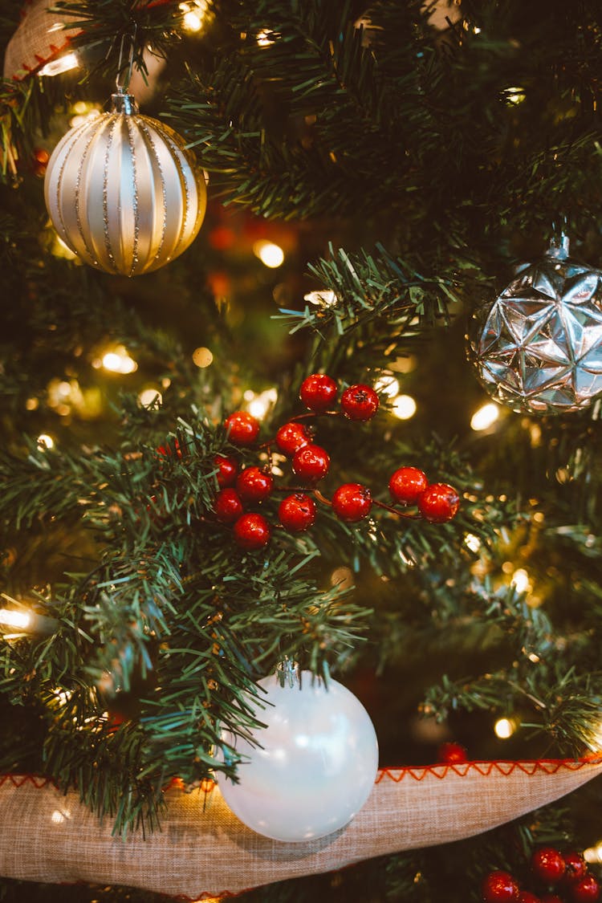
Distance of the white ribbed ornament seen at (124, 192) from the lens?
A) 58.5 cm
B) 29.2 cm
B
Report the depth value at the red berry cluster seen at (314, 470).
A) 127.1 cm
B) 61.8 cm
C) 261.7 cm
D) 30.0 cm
D
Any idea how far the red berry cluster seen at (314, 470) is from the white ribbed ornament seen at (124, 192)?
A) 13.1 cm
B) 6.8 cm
A
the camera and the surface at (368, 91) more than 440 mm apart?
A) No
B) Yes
A
